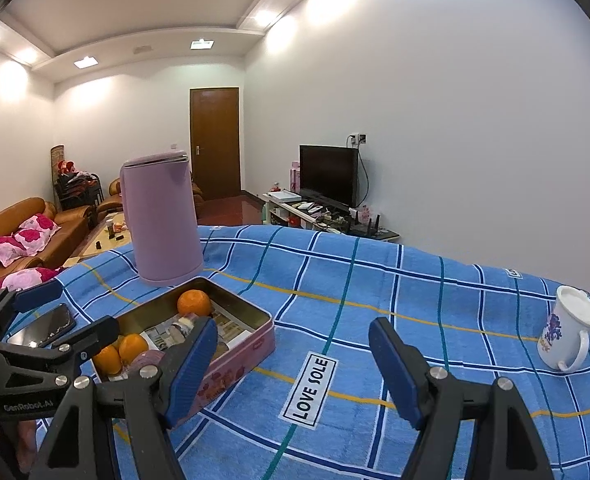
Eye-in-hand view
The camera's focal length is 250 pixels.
> From where this photo was taken, how far away is the tin at (248, 353)? I need it in m. Answer in a sentence.
I'd estimate 0.24 metres.
> Give me the depth of the spot at pixel (95, 175). I need it in m. Tell me briefly.
Looks like 3.02 metres.
> What depth does the camera see the spot at pixel (196, 156) at? I need it in m. Answer in a sentence.
The depth is 3.95 metres.
> Camera-to-spot at pixel (328, 259) range? I need it in m. Tell me briefly.
Looks like 0.42 metres.
> How far do you reckon the spot at pixel (95, 175) is from the tin at (248, 353)? I need it in m. Tell me briefly.
roughly 4.36 metres
> Quick one: depth of the spot at pixel (241, 91)? I need it in m. Tell me briefly.
Roughly 3.90 metres from the viewpoint.
